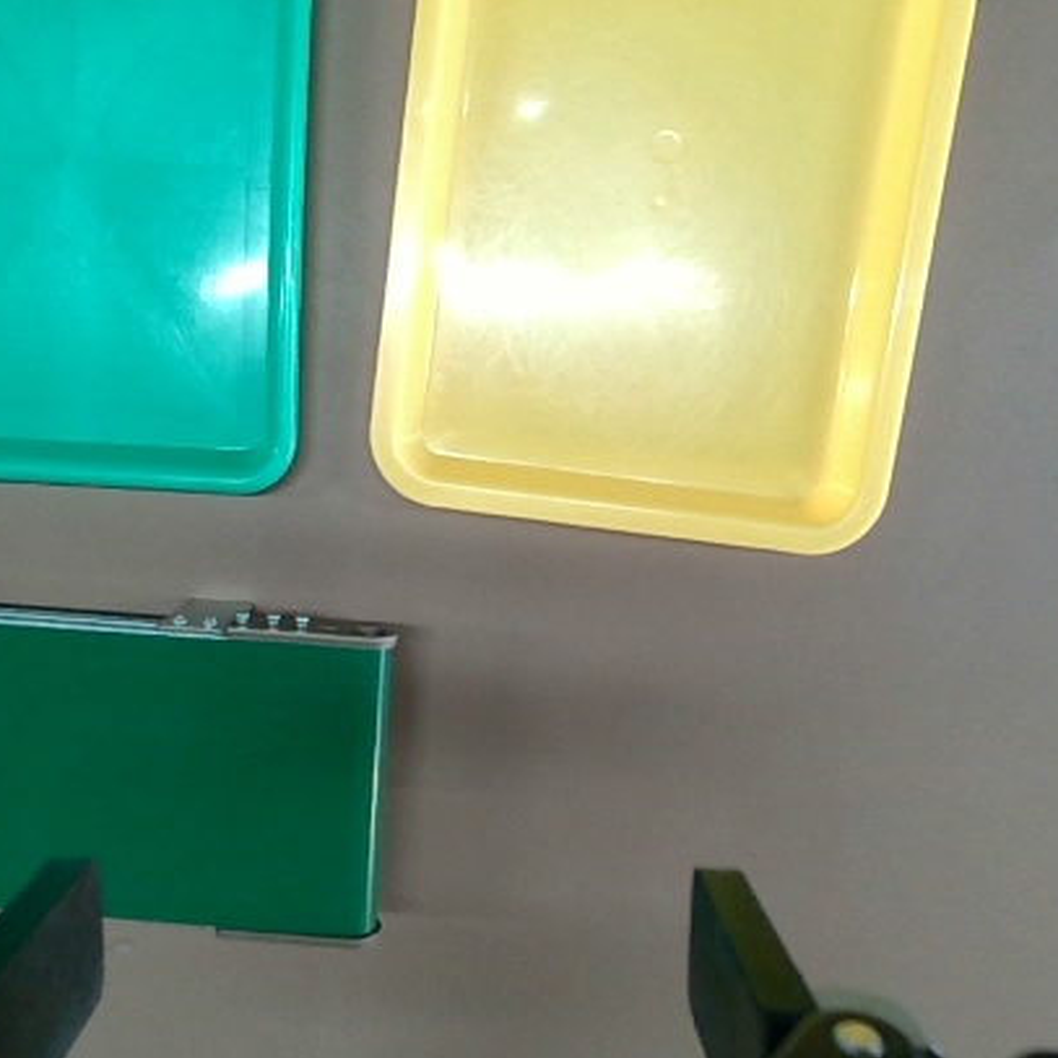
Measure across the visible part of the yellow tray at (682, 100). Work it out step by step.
Physical size ≈ 26.3 cm
Edges: (402, 169), (934, 228)
Apparent size = √((934 - 402)² + (228 - 169)²) = 535 px
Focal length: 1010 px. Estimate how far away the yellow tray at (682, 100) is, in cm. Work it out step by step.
Depth = focal length · physical size / apparent size = 1010 · 26.3 / 535 = 49.7 cm
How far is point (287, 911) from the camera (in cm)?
50.5
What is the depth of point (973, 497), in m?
0.535
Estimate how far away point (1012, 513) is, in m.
0.536
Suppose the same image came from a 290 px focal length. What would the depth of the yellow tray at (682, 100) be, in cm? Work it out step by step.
Depth = focal length · physical size / apparent size = 290 · 26.3 / 535 = 14.3 cm
